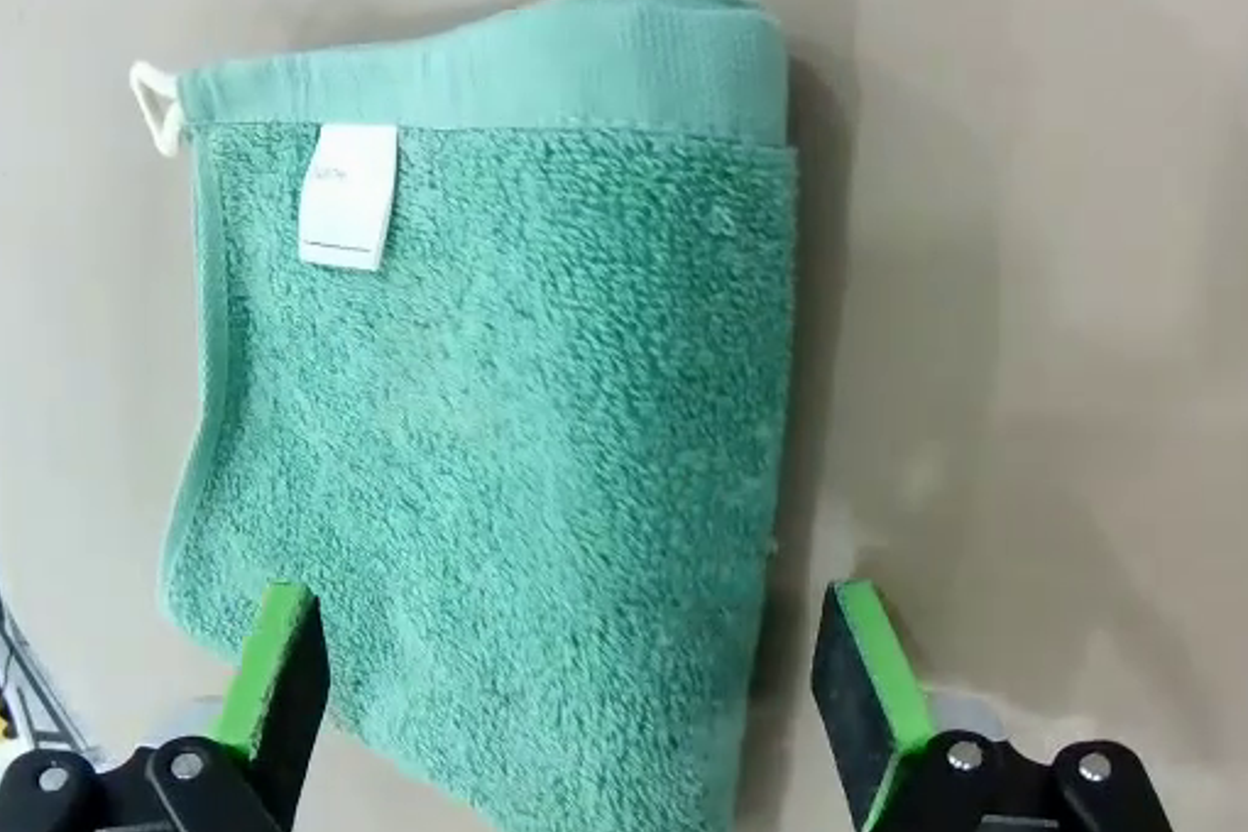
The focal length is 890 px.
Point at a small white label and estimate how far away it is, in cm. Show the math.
Location: (348, 182)
Endpoints: (339, 265), (355, 126)
Apparent size = √((355 - 339)² + (265 - 126)²) = 140 px
Actual size ≈ 3.0 cm
Distance = focal length × actual size / apparent size = 890 × 3.0 / 140 = 19.1 cm
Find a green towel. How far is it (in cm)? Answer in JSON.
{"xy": [502, 439], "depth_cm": 14.8}
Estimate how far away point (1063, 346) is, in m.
0.115
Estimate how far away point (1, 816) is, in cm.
7.5
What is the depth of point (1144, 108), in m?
0.102
